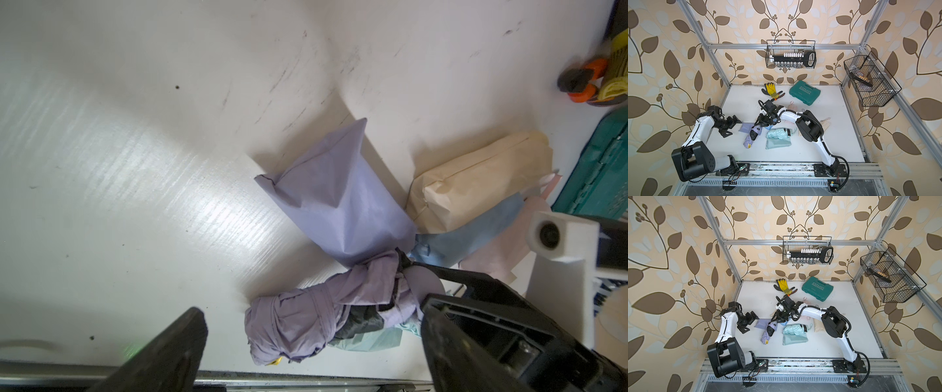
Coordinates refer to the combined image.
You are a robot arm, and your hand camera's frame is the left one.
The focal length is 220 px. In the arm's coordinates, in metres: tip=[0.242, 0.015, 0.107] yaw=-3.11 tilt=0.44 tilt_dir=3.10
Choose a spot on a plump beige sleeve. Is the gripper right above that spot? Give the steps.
Plump beige sleeve: pixel (475, 176)
Spot straight below the gripper: (258, 204)
Gap right in the image ≈ 0.192 m
Gap up in the image ≈ 0.005 m
Image right, in the arm's axes = (cos(yaw), sin(yaw)) = (cos(-3.11), sin(-3.11)) = (-1.000, -0.032)
Image up, in the arm's axes = (-sin(yaw), cos(yaw)) = (0.032, -1.000)
Move = gap right · image right + gap up · image up = 0.192 · (-1.000, -0.032) + 0.005 · (0.032, -1.000) = (-0.192, -0.011) m
Target = tip + move = (0.242, 0.015) + (-0.192, -0.011) = (0.050, 0.004) m
Distance to move = √((-0.192)² + (-0.011)²) = 0.192 m
Lined up (within 0.02 m)? 0.192 ≥ 0.02, so no
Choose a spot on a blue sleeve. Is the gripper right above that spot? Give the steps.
Blue sleeve: pixel (475, 231)
Spot straight below the gripper: (258, 204)
Gap right in the image ≈ 0.236 m
Gap up in the image ≈ -0.068 m
Image right, in the arm's axes = (cos(yaw), sin(yaw)) = (cos(-3.11), sin(-3.11)) = (-1.000, -0.032)
Image up, in the arm's axes = (-sin(yaw), cos(yaw)) = (0.032, -1.000)
Move = gap right · image right + gap up · image up = 0.236 · (-1.000, -0.032) + (-0.068) · (0.032, -1.000) = (-0.238, 0.060) m
Target = tip + move = (0.242, 0.015) + (-0.238, 0.060) = (0.004, 0.075) m
Distance to move = √((-0.238)² + 0.060²) = 0.245 m
Lined up (within 0.02 m)? 0.245 ≥ 0.02, so no
